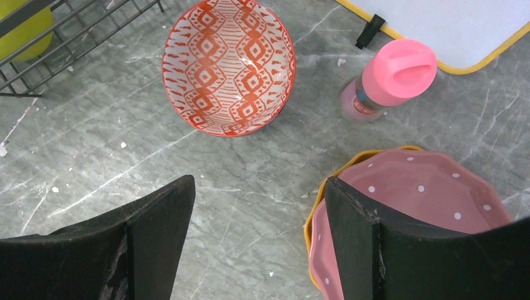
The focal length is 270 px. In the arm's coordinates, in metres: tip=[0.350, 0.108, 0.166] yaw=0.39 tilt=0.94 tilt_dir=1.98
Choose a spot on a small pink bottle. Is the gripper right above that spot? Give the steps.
Small pink bottle: pixel (390, 78)
Spot straight below the gripper: (269, 174)
Gap right in the image ≈ 0.086 m
Gap up in the image ≈ 0.067 m
Image right, in the arm's axes = (cos(yaw), sin(yaw)) = (cos(0.39), sin(0.39)) = (0.925, 0.380)
Image up, in the arm's axes = (-sin(yaw), cos(yaw)) = (-0.380, 0.925)
Move = gap right × image right + gap up × image up = 0.086 × (0.925, 0.380) + 0.067 × (-0.380, 0.925) = (0.054, 0.095) m
New position = tip + move = (0.350, 0.108) + (0.054, 0.095) = (0.404, 0.203) m
Length of the move = √(0.054² + 0.095²) = 0.109 m
Lined up (within 0.02 m)? 0.109 ≥ 0.02, so no
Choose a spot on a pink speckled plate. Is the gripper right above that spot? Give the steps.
Pink speckled plate: pixel (425, 194)
Spot straight below the gripper: (269, 174)
Gap right in the image ≈ 0.160 m
Gap up in the image ≈ -0.020 m
Image right, in the arm's axes = (cos(yaw), sin(yaw)) = (cos(0.39), sin(0.39)) = (0.925, 0.380)
Image up, in the arm's axes = (-sin(yaw), cos(yaw)) = (-0.380, 0.925)
Move = gap right × image right + gap up × image up = 0.160 × (0.925, 0.380) + (-0.020) × (-0.380, 0.925) = (0.156, 0.042) m
New position = tip + move = (0.350, 0.108) + (0.156, 0.042) = (0.506, 0.150) m
Length of the move = √(0.156² + 0.042²) = 0.162 m
Lined up (within 0.02 m)? 0.162 ≥ 0.02, so no
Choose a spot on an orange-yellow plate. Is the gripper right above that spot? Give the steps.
Orange-yellow plate: pixel (312, 212)
Spot straight below the gripper: (269, 174)
Gap right in the image ≈ 0.045 m
Gap up in the image ≈ -0.038 m
Image right, in the arm's axes = (cos(yaw), sin(yaw)) = (cos(0.39), sin(0.39)) = (0.925, 0.380)
Image up, in the arm's axes = (-sin(yaw), cos(yaw)) = (-0.380, 0.925)
Move = gap right × image right + gap up × image up = 0.045 × (0.925, 0.380) + (-0.038) × (-0.380, 0.925) = (0.056, -0.018) m
New position = tip + move = (0.350, 0.108) + (0.056, -0.018) = (0.406, 0.090) m
Length of the move = √(0.056² + (-0.018)²) = 0.059 m
Lined up (within 0.02 m)? 0.059 ≥ 0.02, so no
